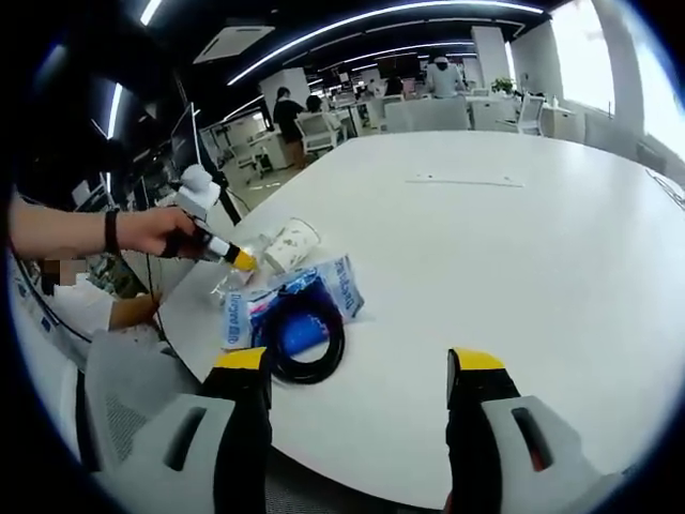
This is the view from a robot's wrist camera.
What's the distance from my viewpoint to pixel <229, 125>? Measure in centimetres.
Answer:
423.6 cm
please estimate depth for the white table at <515, 246>
Measure in centimetres.
Answer:
27.7 cm
ok so the cup at <289, 244> and pixel <437, 125>, which one is further away from the camera in this shot
Answer:
pixel <437, 125>
Need depth of pixel <194, 276> from the camera. Measure in centimetres.
Answer:
44.9 cm
The white table at <515, 246> to the cup at <289, 244>, how far? Measure in centimetres.
Answer:
35.0 cm
